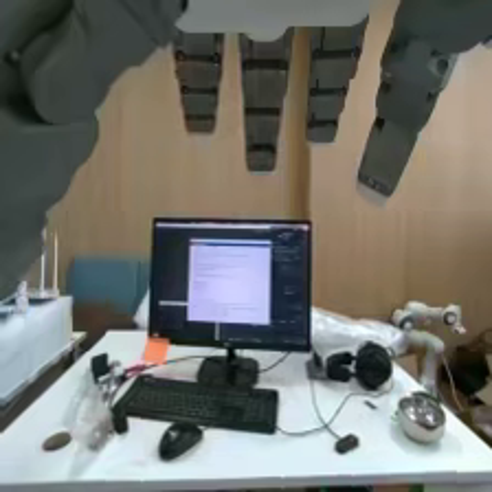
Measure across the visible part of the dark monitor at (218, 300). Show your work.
Actual span ~ 53.3 cm
Edges: (152, 300), (310, 300)
Span in pixels = 310 - 152 = 158 px
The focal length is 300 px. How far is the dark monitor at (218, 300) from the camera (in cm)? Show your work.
Distance from the camera = focal length * actual span / span in pixels = 300 * 53.3 / 158 = 101.2 cm
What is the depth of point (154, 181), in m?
2.702
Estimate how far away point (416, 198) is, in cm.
275.1
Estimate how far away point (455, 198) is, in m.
2.797
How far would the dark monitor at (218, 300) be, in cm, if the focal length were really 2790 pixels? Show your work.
Distance from the camera = focal length * actual span / span in pixels = 2790 * 53.3 / 158 = 941.2 cm
